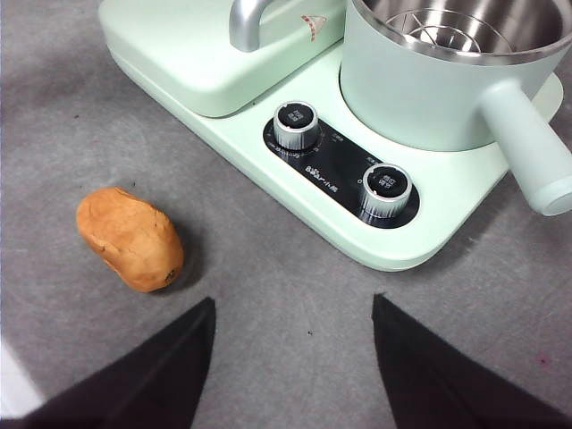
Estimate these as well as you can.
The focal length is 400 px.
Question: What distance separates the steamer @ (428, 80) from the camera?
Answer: about 0.255 metres

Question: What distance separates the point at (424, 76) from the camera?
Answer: about 0.254 metres

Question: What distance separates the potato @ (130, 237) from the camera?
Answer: about 0.277 metres

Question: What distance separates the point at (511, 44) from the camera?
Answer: about 0.305 metres

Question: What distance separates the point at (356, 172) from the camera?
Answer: about 0.293 metres

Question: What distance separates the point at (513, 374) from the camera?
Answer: about 0.272 metres

